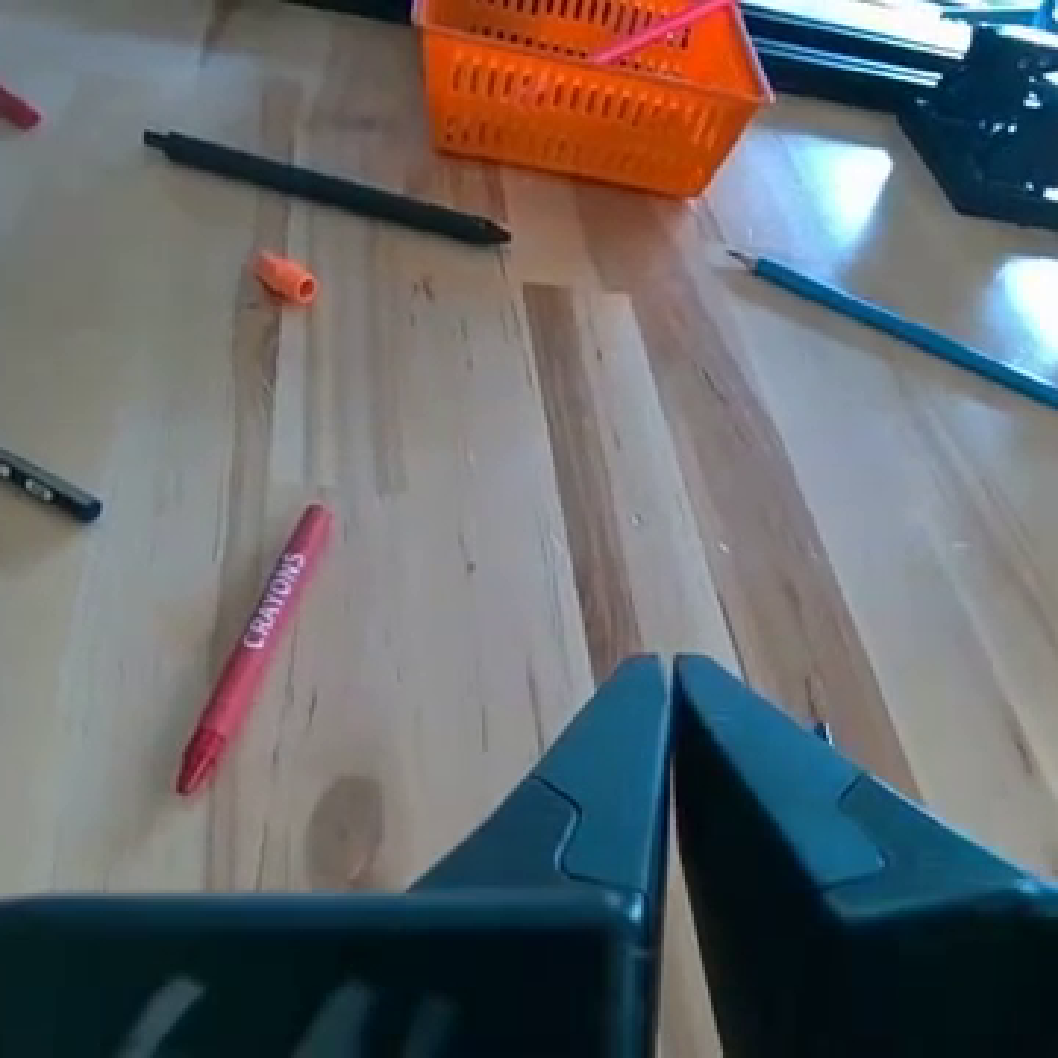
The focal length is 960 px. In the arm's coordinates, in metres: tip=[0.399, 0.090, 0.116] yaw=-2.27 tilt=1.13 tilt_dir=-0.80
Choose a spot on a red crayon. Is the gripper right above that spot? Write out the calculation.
Red crayon: pixel (254, 648)
Going straight down, the gripper lands at: (511, 1020)
Offset right in the picture ≈ -0.069 m
Offset up in the picture ≈ 0.075 m
Picture right, in the arm's axes = (cos(yaw), sin(yaw)) = (cos(-2.27), sin(-2.27)) = (-0.644, -0.765)
Picture up, in the arm's axes = (-sin(yaw), cos(yaw)) = (0.765, -0.644)
Move = offset right × picture right + offset up × picture up = -0.069 × (-0.644, -0.765) + 0.075 × (0.765, -0.644) = (0.102, 0.004) m
Goal = tip + move = (0.399, 0.090) + (0.102, 0.004) = (0.501, 0.094) m
Length of the move = √(0.102² + 0.004²) = 0.102 m
Lined up (within 0.02 m)? 0.102 ≥ 0.02, so no
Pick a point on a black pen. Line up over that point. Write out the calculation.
Black pen: pixel (324, 183)
Going straight down, the gripper lands at: (511, 1020)
Offset right in the picture ≈ -0.092 m
Offset up in the picture ≈ 0.288 m
Picture right, in the arm's axes = (cos(yaw), sin(yaw)) = (cos(-2.27), sin(-2.27)) = (-0.644, -0.765)
Picture up, in the arm's axes = (-sin(yaw), cos(yaw)) = (0.765, -0.644)
Move = offset right × picture right + offset up × picture up = -0.092 × (-0.644, -0.765) + 0.288 × (0.765, -0.644) = (0.280, -0.115) m
Goal = tip + move = (0.399, 0.090) + (0.280, -0.115) = (0.679, -0.025) m
Length of the move = √(0.280² + (-0.115)²) = 0.303 m
Lined up before moving (within 0.02 m)? 0.303 ≥ 0.02, so no
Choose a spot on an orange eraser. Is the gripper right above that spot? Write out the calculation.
Orange eraser: pixel (283, 277)
Going straight down, the gripper lands at: (511, 1020)
Offset right in the picture ≈ -0.093 m
Offset up in the picture ≈ 0.222 m
Picture right, in the arm's axes = (cos(yaw), sin(yaw)) = (cos(-2.27), sin(-2.27)) = (-0.644, -0.765)
Picture up, in the arm's axes = (-sin(yaw), cos(yaw)) = (0.765, -0.644)
Move = offset right × picture right + offset up × picture up = -0.093 × (-0.644, -0.765) + 0.222 × (0.765, -0.644) = (0.230, -0.072) m
Goal = tip + move = (0.399, 0.090) + (0.230, -0.072) = (0.629, 0.018) m
Length of the move = √(0.230² + (-0.072)²) = 0.241 m
Lined up (within 0.02 m)? 0.241 ≥ 0.02, so no
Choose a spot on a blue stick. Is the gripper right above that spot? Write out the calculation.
Blue stick: pixel (924, 336)
Going straight down, the gripper lands at: (511, 1020)
Offset right in the picture ≈ 0.159 m
Offset up in the picture ≈ 0.277 m
Picture right, in the arm's axes = (cos(yaw), sin(yaw)) = (cos(-2.27), sin(-2.27)) = (-0.644, -0.765)
Picture up, in the arm's axes = (-sin(yaw), cos(yaw)) = (0.765, -0.644)
Move = offset right × picture right + offset up × picture up = 0.159 × (-0.644, -0.765) + 0.277 × (0.765, -0.644) = (0.110, -0.300) m
Goal = tip + move = (0.399, 0.090) + (0.110, -0.300) = (0.509, -0.210) m
Length of the move = √(0.110² + (-0.300)²) = 0.320 m
Lined up (within 0.02 m)? 0.320 ≥ 0.02, so no
